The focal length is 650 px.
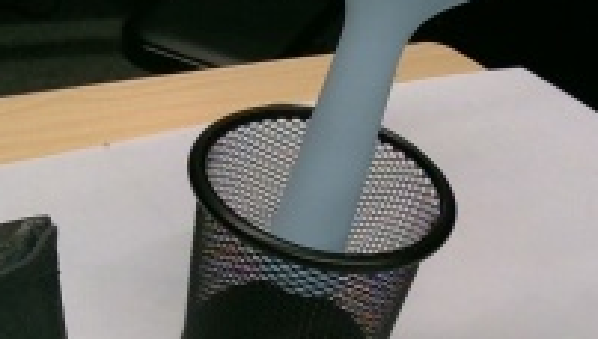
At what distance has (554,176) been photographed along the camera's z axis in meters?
0.444

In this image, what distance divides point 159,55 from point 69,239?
73.0cm

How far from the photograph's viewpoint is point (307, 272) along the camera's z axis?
0.615 ft

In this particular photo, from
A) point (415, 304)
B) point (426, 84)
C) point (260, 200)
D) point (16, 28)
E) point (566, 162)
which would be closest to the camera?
point (260, 200)

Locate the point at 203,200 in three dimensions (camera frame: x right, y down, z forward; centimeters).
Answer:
(-2.8, 1.0, 19.7)

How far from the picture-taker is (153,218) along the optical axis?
1.094ft

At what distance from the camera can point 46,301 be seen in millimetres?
86

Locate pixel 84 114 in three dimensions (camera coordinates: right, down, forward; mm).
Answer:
(-139, -35, 438)

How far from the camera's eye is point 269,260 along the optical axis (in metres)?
0.189

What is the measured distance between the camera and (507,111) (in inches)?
20.24

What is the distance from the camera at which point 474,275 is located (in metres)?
0.342

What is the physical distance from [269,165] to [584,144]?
0.336 metres

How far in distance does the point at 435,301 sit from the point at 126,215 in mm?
162

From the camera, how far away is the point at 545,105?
540 millimetres

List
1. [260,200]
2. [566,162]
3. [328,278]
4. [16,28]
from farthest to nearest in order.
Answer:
[16,28], [566,162], [260,200], [328,278]

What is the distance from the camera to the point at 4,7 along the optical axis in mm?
1919

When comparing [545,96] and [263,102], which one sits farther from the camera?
[545,96]

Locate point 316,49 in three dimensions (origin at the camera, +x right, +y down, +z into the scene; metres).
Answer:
(0.027, -0.167, 0.929)

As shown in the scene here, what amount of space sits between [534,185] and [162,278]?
0.852ft

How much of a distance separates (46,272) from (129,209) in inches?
10.03

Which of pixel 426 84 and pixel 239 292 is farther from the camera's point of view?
pixel 426 84

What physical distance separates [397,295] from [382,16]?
8.8cm

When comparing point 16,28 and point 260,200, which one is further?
point 16,28
